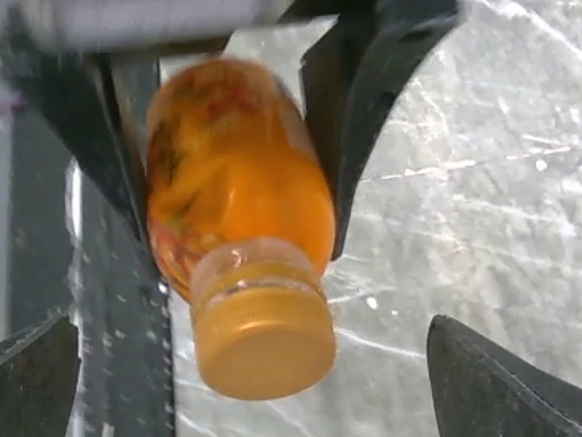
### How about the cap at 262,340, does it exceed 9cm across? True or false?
False

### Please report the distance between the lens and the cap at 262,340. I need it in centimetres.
Roughly 16.4cm.

